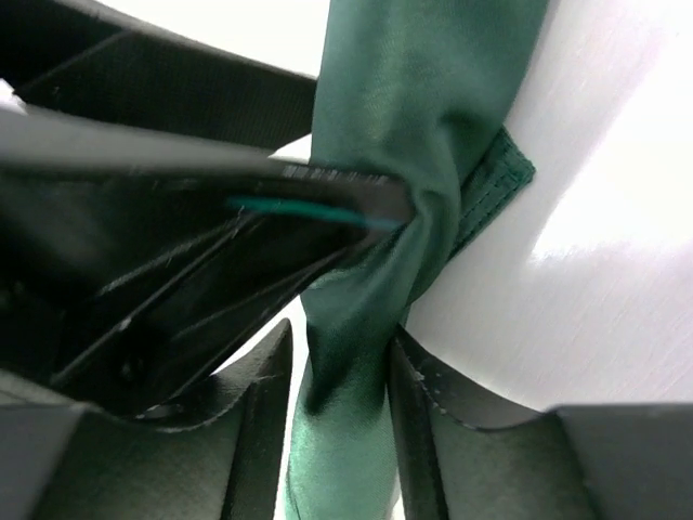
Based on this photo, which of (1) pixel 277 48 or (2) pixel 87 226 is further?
(1) pixel 277 48

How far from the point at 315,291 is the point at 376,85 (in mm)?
55

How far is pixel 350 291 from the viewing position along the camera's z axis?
4.44 inches

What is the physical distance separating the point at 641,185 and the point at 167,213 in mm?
95

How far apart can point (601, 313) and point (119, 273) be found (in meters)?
0.106

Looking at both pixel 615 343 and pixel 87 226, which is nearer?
pixel 87 226

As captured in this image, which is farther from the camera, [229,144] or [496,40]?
[229,144]

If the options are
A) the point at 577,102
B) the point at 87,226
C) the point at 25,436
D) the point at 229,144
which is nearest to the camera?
the point at 25,436

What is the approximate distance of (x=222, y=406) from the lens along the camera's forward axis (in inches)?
2.82

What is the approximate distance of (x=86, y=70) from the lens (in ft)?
0.353

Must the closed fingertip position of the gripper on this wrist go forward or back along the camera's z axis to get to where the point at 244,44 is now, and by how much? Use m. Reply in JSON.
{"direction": "forward", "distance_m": 0.027}

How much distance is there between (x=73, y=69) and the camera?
106 mm

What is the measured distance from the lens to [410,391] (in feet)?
0.308

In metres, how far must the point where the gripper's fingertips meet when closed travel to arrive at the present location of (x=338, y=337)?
0.033

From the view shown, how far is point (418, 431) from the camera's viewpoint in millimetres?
84

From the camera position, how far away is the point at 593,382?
104 millimetres

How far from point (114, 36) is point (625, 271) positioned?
134mm

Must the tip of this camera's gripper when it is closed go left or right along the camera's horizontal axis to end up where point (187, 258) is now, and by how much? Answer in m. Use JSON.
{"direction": "left", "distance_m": 0.029}

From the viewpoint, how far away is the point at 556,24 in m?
0.092

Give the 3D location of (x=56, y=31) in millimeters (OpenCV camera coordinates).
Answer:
(-69, -55, 101)

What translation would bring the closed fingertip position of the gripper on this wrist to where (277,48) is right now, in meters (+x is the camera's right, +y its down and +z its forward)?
(-0.024, -0.102, 0.012)

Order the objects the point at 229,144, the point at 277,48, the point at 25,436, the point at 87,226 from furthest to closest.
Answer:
the point at 277,48 > the point at 229,144 > the point at 87,226 > the point at 25,436

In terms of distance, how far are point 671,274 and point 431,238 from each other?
0.171 ft

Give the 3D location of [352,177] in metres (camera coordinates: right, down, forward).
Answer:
(0.002, -0.017, 0.088)

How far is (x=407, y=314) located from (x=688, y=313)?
7.4 cm

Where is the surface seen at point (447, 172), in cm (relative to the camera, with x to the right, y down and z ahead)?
(2.5, -2.1, 10.3)

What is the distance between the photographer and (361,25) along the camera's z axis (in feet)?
0.311
